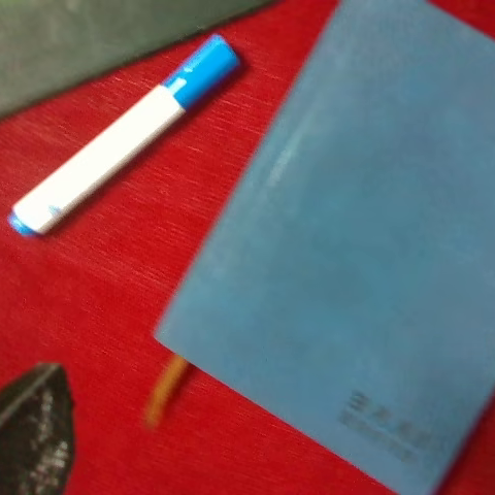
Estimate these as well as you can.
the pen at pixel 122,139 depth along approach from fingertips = 21.6 cm
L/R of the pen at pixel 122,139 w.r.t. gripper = Left
